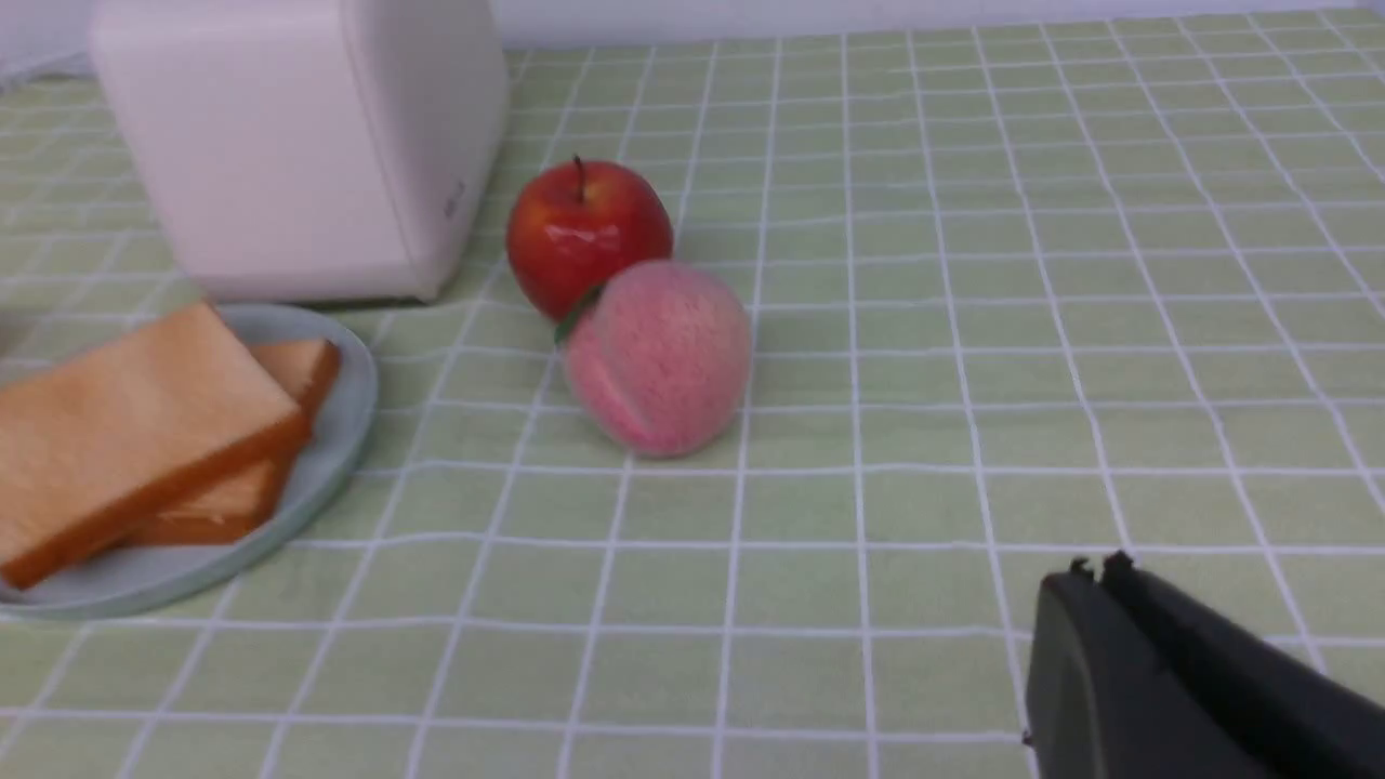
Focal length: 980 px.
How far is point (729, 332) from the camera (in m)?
0.38
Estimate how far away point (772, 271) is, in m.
0.51
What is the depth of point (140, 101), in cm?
42.0
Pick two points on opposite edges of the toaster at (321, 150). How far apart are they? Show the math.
Real size ≈ 18.6 cm
Edges: (130, 150), (497, 150)
Size in the image = 497 - 130 = 367 px
